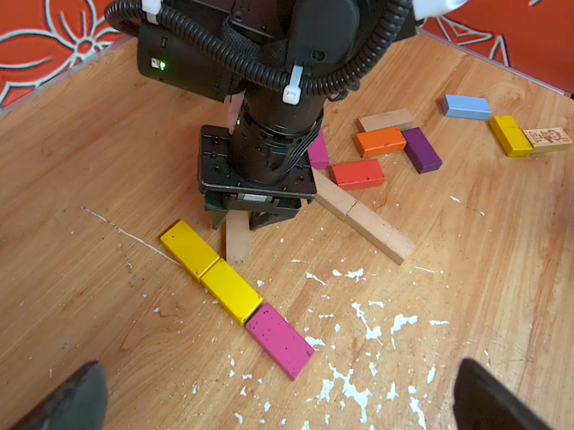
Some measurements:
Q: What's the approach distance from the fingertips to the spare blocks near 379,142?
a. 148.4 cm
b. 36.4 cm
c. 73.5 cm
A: b.
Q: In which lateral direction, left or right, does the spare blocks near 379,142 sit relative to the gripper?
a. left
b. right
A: b.
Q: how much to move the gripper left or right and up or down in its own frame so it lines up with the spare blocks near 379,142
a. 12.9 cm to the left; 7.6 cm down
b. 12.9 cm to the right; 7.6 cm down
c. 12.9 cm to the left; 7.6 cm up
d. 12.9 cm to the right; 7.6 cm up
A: b.
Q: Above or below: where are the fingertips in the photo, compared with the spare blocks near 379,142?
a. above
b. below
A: b.
